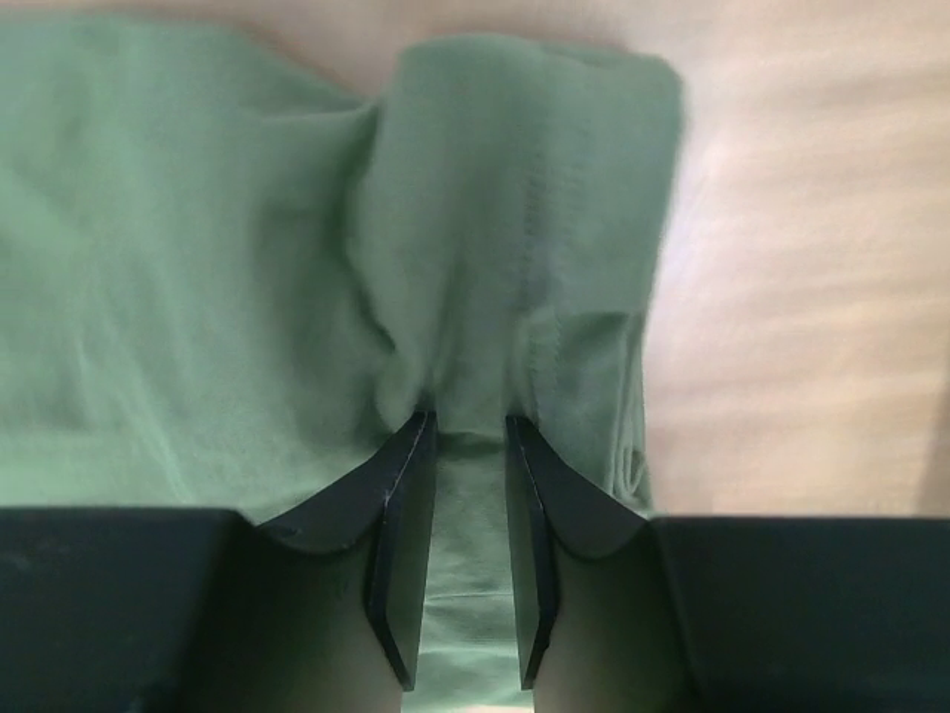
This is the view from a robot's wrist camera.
Operator: Along the approach vector, what's the offset from the TCP to the cloth at pixel (259,259) in mm? Reply in plain English.
Robot: About 17 mm, forward only.
Operator: Hey, is the hand aimed at the cloth at pixel (259,259) to within about 50 mm? (yes/no)
Robot: no
